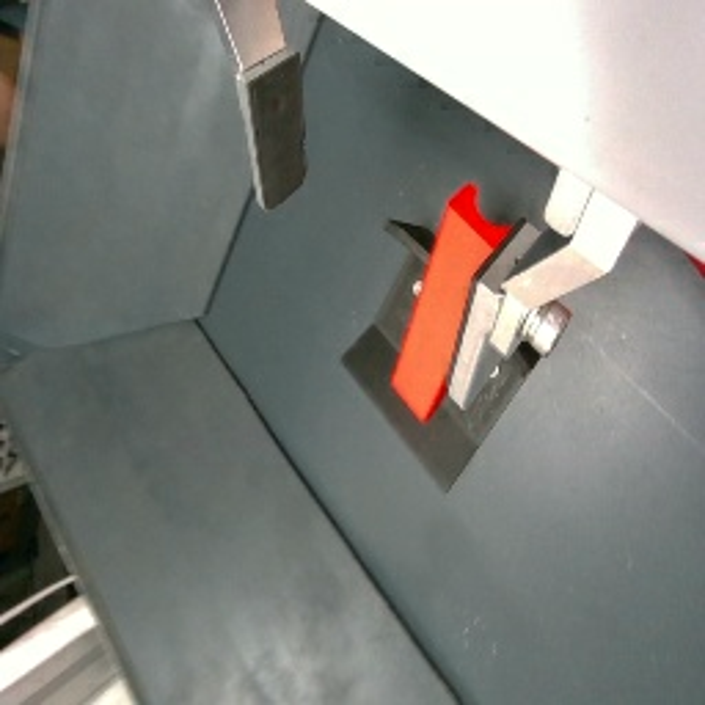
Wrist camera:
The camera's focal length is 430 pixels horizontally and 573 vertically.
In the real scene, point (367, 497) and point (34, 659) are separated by 334 millimetres, point to point.
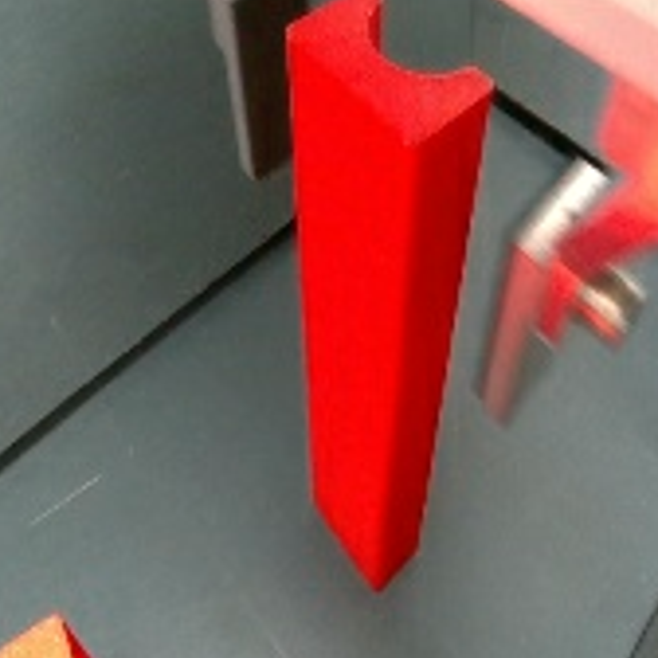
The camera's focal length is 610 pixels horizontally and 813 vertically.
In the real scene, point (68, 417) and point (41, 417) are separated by 13 millimetres, point to point.
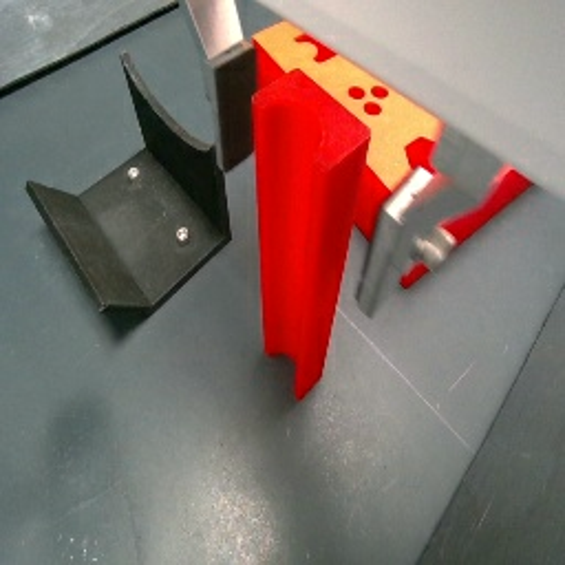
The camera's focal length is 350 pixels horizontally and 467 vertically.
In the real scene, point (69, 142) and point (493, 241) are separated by 402 millimetres, point to point.
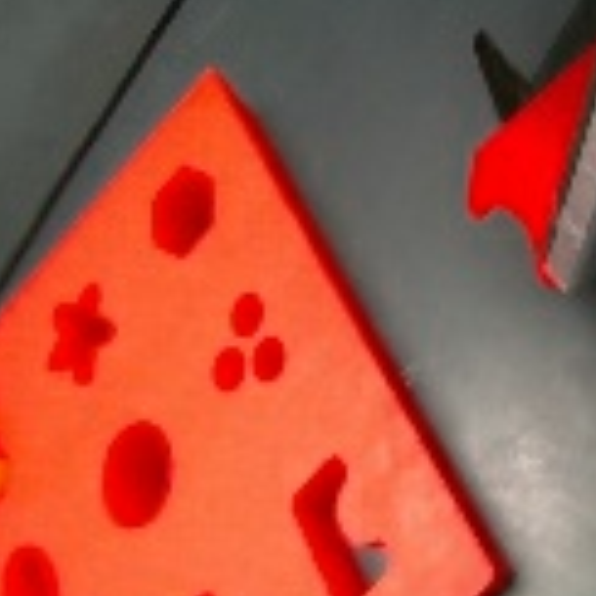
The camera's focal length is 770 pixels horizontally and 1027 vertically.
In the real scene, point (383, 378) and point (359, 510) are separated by 41 millimetres, point to point.
